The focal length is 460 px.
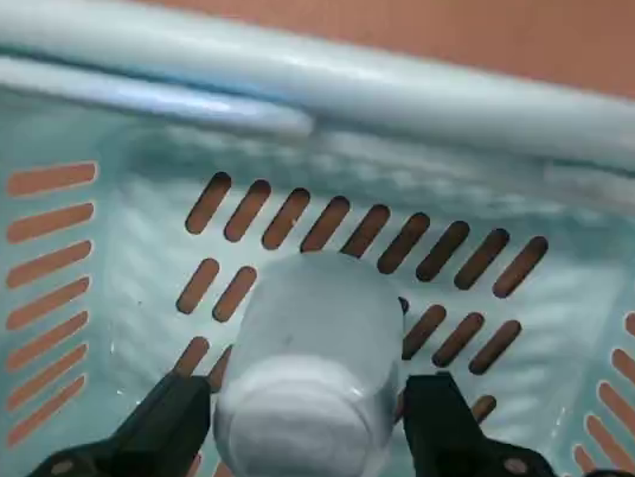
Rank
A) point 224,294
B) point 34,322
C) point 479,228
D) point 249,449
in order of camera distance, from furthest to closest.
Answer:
1. point 224,294
2. point 479,228
3. point 34,322
4. point 249,449

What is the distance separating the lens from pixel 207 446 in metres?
0.229

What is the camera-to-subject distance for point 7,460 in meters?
0.181

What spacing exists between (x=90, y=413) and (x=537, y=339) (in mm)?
219

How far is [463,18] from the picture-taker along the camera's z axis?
18.5 centimetres

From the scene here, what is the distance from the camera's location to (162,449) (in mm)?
102

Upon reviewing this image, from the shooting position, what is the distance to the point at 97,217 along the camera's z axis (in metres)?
0.205

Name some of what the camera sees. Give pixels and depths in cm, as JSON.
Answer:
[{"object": "pale blue cup", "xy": [308, 376], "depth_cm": 12.9}]

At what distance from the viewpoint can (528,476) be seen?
87mm

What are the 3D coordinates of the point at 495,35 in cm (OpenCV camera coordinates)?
(7.4, -8.4, 18.5)

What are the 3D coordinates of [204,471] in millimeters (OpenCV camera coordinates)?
(-53, 110, 218)

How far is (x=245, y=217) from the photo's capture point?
0.701ft

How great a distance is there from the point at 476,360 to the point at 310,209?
109 millimetres

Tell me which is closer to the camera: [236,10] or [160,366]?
[236,10]

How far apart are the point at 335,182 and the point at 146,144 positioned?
0.282 ft

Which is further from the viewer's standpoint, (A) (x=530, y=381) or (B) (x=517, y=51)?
(A) (x=530, y=381)

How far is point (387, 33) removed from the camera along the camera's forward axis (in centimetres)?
18.9

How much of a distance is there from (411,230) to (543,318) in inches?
2.96
